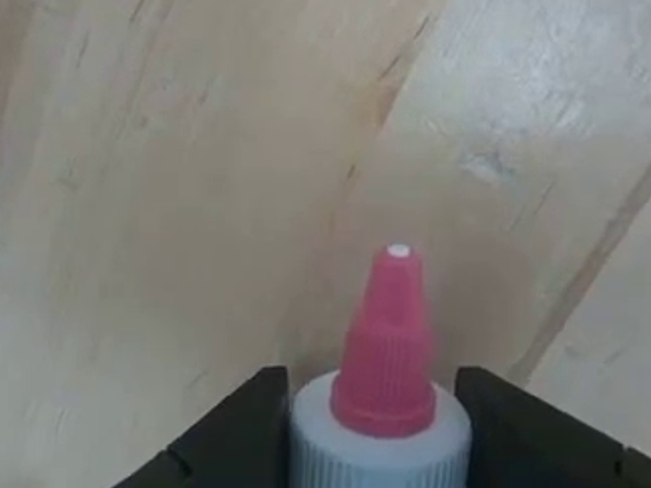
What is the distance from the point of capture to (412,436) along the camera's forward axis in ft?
0.29

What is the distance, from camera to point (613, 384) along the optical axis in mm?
116

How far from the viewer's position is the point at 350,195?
10.3 cm

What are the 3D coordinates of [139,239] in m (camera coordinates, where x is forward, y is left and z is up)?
(0.104, 0.030, 0.001)

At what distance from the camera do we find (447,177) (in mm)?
103

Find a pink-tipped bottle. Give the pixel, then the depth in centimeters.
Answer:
(382, 366), 9.0 centimeters

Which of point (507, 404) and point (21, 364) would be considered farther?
point (21, 364)

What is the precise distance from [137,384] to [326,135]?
0.05m

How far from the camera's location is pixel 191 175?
10.1cm

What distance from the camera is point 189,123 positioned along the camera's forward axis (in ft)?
0.32

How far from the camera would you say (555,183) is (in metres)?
0.10

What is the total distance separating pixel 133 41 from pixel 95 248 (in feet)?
0.11

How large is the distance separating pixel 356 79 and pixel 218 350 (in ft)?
0.16

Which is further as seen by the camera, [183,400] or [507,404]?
[183,400]

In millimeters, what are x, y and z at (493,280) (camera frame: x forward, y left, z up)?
(109, -28, -6)

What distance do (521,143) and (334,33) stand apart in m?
0.03

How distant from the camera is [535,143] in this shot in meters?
0.10
